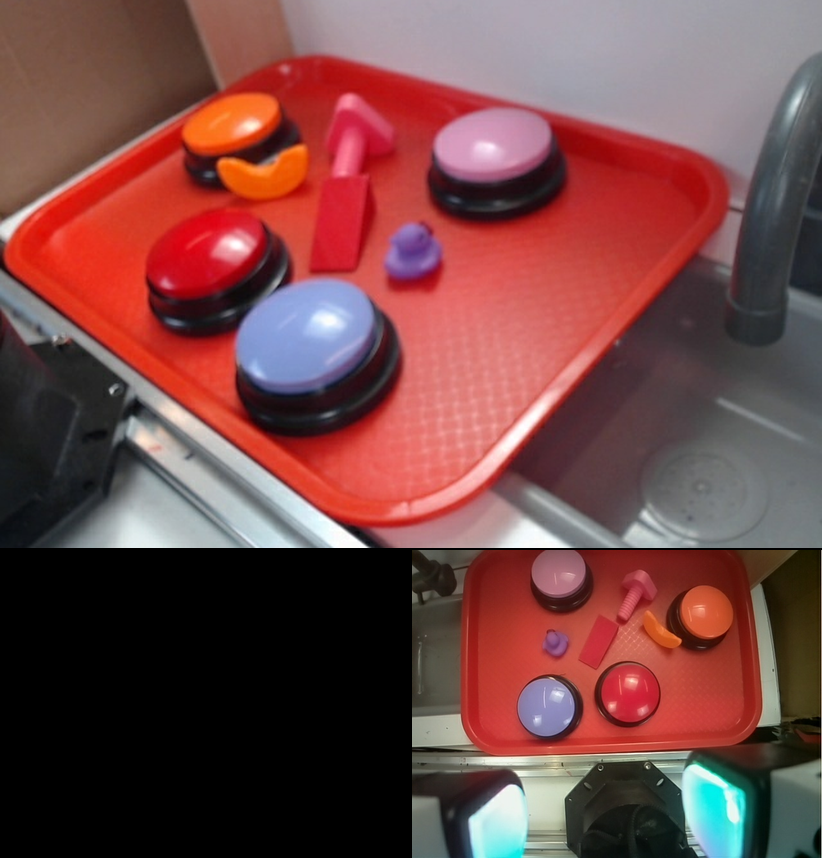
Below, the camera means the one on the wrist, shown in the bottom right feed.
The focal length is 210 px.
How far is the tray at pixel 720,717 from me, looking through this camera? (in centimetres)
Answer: around 29.1 centimetres
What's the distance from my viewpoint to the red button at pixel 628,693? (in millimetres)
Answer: around 259 millimetres
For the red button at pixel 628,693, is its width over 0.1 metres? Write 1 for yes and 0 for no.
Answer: 0
